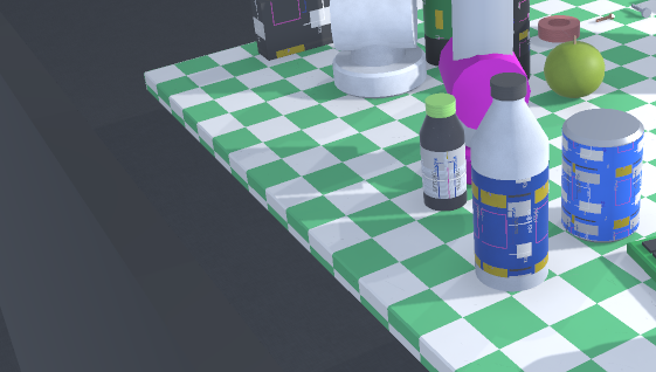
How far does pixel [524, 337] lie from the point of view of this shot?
32.1 inches
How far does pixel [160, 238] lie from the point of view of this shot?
13.2 inches
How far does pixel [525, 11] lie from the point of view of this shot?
47.4 inches
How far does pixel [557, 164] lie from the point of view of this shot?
41.7 inches
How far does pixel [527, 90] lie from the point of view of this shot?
38.9 inches
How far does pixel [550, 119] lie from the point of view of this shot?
45.4 inches
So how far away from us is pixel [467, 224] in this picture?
38.4 inches
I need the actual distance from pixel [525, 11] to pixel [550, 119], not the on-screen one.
5.9 inches
